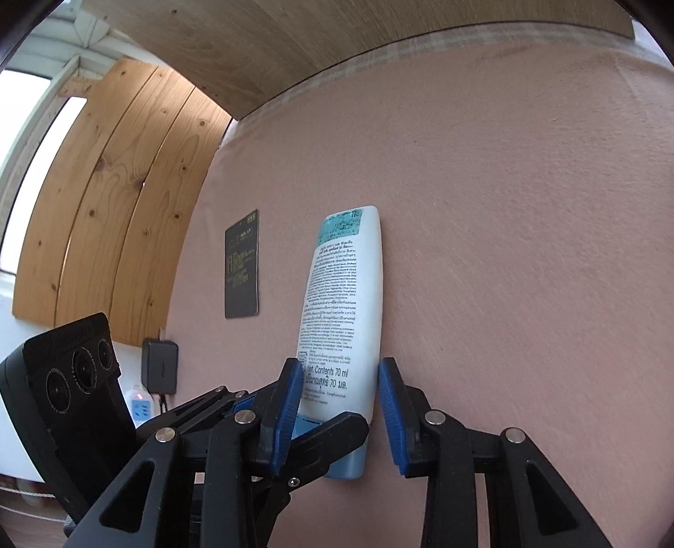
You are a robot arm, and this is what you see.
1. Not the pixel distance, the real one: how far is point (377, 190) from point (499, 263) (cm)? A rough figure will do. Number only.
9
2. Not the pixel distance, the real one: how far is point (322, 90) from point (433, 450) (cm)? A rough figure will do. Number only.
31
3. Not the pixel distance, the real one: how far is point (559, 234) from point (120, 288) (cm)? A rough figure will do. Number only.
44
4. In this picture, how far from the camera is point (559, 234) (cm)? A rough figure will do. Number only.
9
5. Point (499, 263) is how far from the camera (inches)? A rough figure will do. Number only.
4
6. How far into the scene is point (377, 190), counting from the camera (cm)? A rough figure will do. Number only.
16
